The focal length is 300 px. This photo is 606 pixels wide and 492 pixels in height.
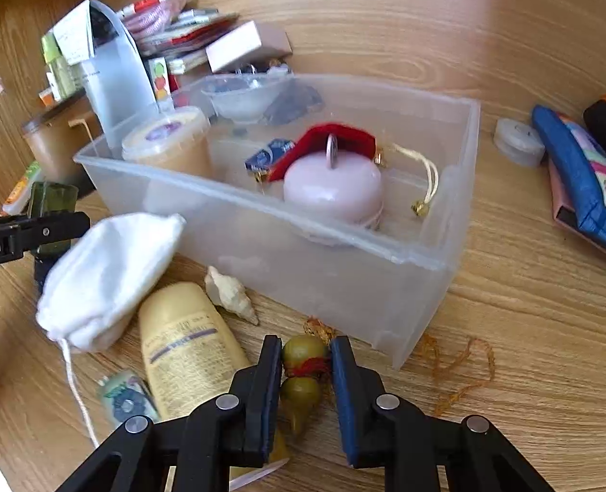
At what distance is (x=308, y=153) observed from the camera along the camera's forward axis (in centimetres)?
17.8

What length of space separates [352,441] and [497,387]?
0.330ft

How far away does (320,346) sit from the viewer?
11.4 cm

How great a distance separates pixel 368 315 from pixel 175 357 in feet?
0.277

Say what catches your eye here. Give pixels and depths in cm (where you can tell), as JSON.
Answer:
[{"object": "white drawstring bag", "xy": [111, 271], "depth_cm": 12.9}, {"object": "small olive gourd charm", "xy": [303, 377], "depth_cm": 10.9}, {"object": "yellow tube", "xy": [188, 353], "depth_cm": 11.4}, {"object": "shell", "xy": [231, 295], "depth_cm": 15.0}, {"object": "pink round case", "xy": [332, 189], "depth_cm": 15.8}, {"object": "clear plastic bin", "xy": [404, 261]}]

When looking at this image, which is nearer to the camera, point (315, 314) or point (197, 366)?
point (197, 366)

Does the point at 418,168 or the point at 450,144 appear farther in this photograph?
the point at 418,168

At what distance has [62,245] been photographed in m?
0.161

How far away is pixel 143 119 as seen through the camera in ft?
0.720

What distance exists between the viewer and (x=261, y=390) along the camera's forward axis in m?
0.081

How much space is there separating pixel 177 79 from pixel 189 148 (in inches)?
6.73

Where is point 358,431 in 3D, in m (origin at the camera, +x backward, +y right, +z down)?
(-0.065, 0.015, 0.048)

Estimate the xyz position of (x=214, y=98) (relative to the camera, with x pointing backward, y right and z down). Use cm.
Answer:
(-28.4, -9.4, -16.2)

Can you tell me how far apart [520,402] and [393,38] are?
35.6 centimetres

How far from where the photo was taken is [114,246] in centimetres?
14.1

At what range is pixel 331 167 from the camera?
164 millimetres

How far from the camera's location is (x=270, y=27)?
0.272 m

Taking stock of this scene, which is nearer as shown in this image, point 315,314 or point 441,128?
point 315,314
